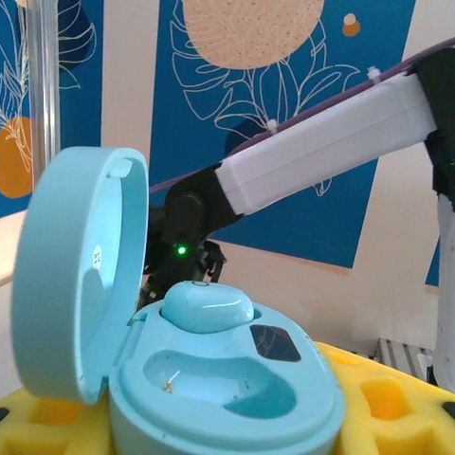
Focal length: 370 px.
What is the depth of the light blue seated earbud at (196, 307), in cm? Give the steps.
Physical size ≈ 2.3 cm
Edge pixels: (162, 307), (253, 307)
Size in the image = 253 − 162 = 91 px
Depth = focal length × physical size / size in the image = 370 × 2.3 / 91 = 9.4 cm
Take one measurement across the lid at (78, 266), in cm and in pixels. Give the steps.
Physical size ≈ 4.6 cm
Edge pixels: (58, 399), (97, 147)
Size in the image = √((97 − 58)² + (399 − 147)²) = 255 px
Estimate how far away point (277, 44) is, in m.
0.62
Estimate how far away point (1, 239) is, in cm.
73.6
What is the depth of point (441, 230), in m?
0.33
